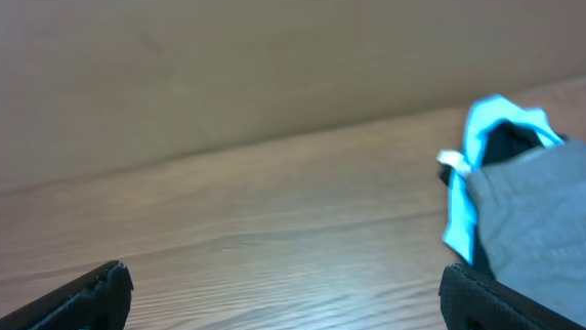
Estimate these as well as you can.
Query: Work out how far the spot at pixel column 553, row 208 is from the camera's viewpoint. (in meters)
Result: 0.362
Query: What's the depth to the spot at pixel column 510, row 192 (meters)?
Result: 0.377
Query: Judging from the image, how far is the spot at pixel column 553, row 208 from the spot at pixel column 319, row 279 (meters)?
Result: 0.270
